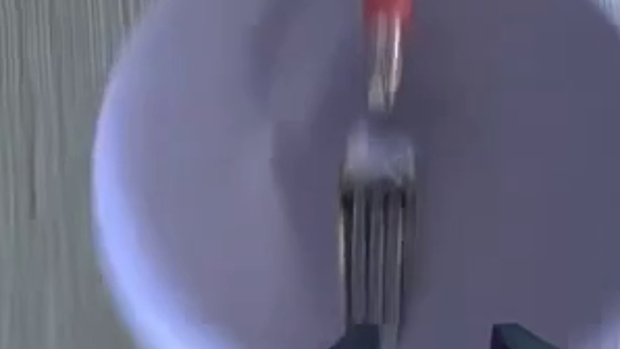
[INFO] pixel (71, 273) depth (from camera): 253 millimeters.
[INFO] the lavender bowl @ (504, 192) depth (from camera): 208 millimeters.
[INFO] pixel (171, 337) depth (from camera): 169 millimeters.
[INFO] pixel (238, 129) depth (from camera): 226 millimeters.
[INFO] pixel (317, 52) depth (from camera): 224 millimeters.
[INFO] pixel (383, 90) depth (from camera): 198 millimeters.
